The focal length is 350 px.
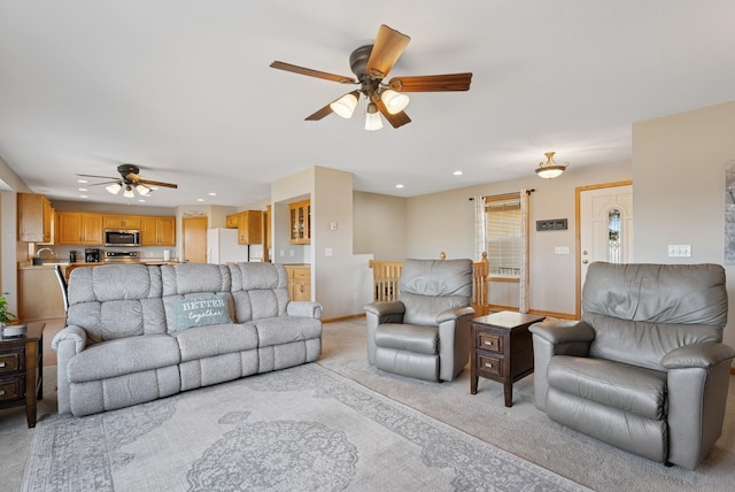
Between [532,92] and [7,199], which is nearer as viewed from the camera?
[532,92]

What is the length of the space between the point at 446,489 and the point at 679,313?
6.63 ft

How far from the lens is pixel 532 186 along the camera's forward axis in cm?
643

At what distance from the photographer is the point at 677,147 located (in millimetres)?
3564

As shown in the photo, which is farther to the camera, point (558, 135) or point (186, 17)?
point (558, 135)

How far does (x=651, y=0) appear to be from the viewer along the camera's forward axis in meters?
1.92

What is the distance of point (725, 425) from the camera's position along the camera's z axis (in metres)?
2.41

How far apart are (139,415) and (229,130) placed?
9.47ft

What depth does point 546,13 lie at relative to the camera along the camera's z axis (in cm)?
201

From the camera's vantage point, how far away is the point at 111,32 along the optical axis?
7.09 feet

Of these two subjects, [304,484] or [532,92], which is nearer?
[304,484]

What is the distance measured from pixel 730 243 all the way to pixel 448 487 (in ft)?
11.7

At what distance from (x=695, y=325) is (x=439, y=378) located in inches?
73.0

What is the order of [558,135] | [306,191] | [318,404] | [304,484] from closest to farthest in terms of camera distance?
[304,484], [318,404], [558,135], [306,191]

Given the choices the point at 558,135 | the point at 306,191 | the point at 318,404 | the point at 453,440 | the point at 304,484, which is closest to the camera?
the point at 304,484

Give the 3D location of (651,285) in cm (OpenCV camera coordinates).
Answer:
(208, 29, 257)

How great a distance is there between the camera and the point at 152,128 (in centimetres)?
384

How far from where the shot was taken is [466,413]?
2584 millimetres

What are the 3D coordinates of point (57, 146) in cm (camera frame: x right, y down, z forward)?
(-391, -126, 445)

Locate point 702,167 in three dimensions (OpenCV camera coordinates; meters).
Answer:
(3.25, -0.76, 3.42)

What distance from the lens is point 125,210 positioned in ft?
31.9

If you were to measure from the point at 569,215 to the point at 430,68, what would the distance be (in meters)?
4.56

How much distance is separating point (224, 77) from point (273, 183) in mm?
4065
